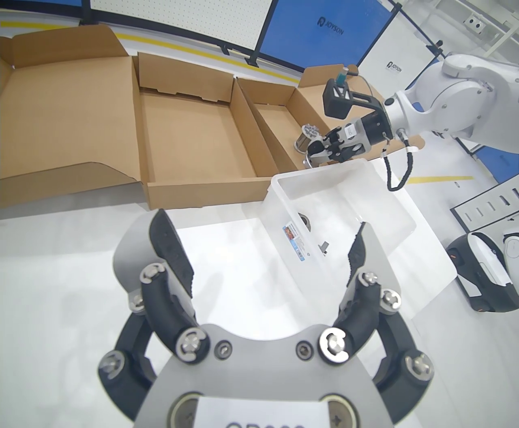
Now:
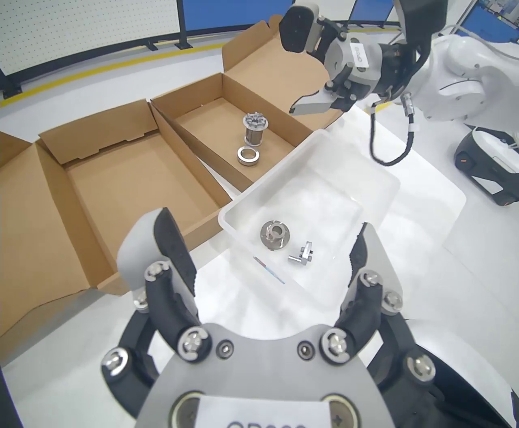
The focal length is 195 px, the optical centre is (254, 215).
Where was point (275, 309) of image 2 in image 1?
[281, 285]
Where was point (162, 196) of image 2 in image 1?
[214, 152]
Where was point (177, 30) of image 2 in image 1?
[253, 48]
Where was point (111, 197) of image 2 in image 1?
[171, 133]
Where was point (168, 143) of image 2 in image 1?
[233, 117]
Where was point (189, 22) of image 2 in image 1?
[264, 46]
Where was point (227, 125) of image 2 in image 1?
[283, 127]
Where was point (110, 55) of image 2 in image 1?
[188, 40]
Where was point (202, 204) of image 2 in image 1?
[245, 174]
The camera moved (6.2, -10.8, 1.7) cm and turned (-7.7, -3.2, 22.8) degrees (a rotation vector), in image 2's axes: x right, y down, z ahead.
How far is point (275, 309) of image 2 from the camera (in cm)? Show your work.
Same point in image 1: (281, 285)
Lens distortion: small
With the camera's turn undone = (281, 285) rotated by (7.7, 3.2, -22.8) degrees = (310, 240)
Parallax in y = 240 - 309 = -69 px
Pixels from centre = 240 - 215 = 25 px
Depth = (focal length * move down - pixels from centre * move ahead) / parallax = (195 * (-10.8) - 25 * 1.7) / (-69) = (-2106 - 42.5) / (-69) = -2148.5 / (-69) = 31.1 cm
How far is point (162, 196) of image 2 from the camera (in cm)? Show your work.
Same point in image 1: (214, 152)
Lens distortion: small
With the camera's turn undone = (214, 152) rotated by (7.7, 3.2, -22.8) degrees = (196, 143)
Parallax in y = 143 - 196 = -53 px
Pixels from centre = 143 - 215 = -72 px
Depth = (focal length * move down - pixels from centre * move ahead) / parallax = (195 * (-10.8) - (-72) * 1.7) / (-53) = (-2106 - (-122.4)) / (-53) = -1983.6 / (-53) = 37.4 cm
